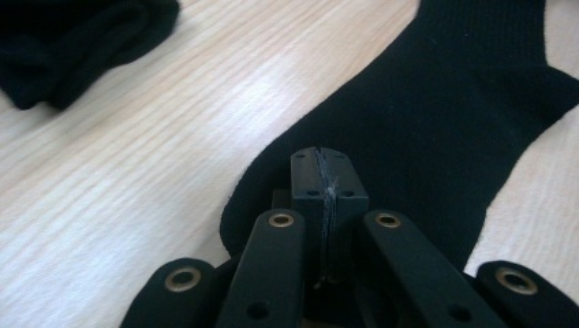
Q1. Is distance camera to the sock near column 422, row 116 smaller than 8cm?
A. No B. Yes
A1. A

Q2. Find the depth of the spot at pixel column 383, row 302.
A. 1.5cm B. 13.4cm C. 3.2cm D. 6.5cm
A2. D

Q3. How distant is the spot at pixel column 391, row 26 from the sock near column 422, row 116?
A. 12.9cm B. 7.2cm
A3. B

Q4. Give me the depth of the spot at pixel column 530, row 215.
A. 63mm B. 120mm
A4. B

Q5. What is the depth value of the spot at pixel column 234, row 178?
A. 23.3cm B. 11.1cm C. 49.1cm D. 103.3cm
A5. B

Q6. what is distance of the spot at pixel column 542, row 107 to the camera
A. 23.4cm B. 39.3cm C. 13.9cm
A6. C

